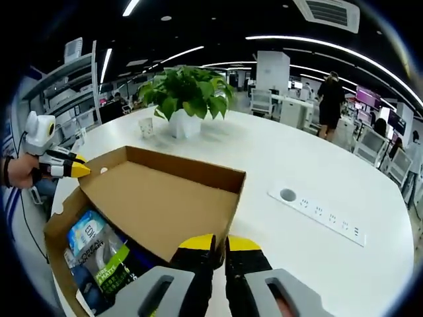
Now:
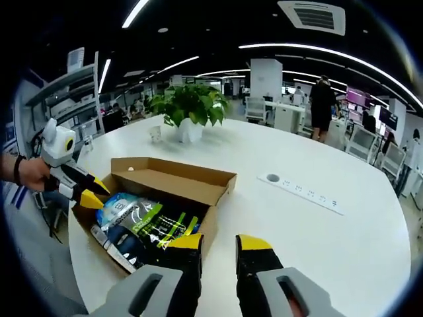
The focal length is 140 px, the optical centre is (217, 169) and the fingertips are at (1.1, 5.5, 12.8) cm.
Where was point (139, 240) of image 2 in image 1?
[103, 295]
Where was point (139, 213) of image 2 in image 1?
[103, 254]
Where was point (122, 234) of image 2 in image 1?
[87, 280]
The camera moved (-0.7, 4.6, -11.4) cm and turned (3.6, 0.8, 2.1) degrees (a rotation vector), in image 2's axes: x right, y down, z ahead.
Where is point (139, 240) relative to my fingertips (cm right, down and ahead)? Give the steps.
Same point in image 1: (103, 295)
Lens distortion: too large to triangulate
Estimated depth: about 16.6 cm
Right of the camera: about -11.8 cm
Down from the camera: about 10.5 cm
From the fingertips = (right, down, depth) - fingertips = (-11.8, 10.5, 16.6) - (1.1, 5.5, 12.8) = (-12.9, 5.0, 3.8) cm
Is that point where the fingertips would close? no
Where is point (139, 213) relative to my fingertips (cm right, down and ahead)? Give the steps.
Same point in image 1: (103, 254)
Lens distortion: too large to triangulate
Estimated depth: about 21.7 cm
Right of the camera: about -14.3 cm
Down from the camera: about 8.0 cm
From the fingertips = (right, down, depth) - fingertips = (-14.3, 8.0, 21.7) - (1.1, 5.5, 12.8) = (-15.4, 2.5, 8.9) cm
Is that point where the fingertips would close? no
